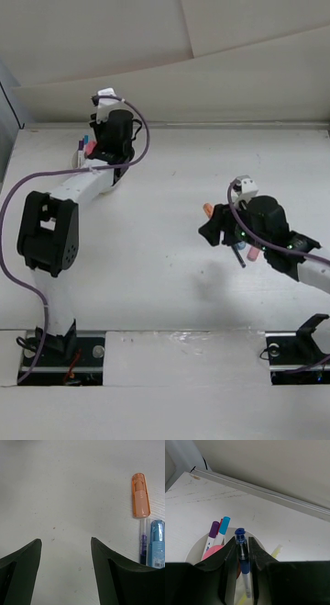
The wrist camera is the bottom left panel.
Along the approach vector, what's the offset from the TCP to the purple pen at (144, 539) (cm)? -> I'd say 4.8 cm.
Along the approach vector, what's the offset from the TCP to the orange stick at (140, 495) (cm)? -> I'd say 11.2 cm.
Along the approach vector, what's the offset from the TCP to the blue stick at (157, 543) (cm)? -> I'd say 3.5 cm.
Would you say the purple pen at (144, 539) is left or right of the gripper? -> Right, that's it.
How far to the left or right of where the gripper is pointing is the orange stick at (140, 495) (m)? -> It comes to 0.132 m right.
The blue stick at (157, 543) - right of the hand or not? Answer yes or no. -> Yes
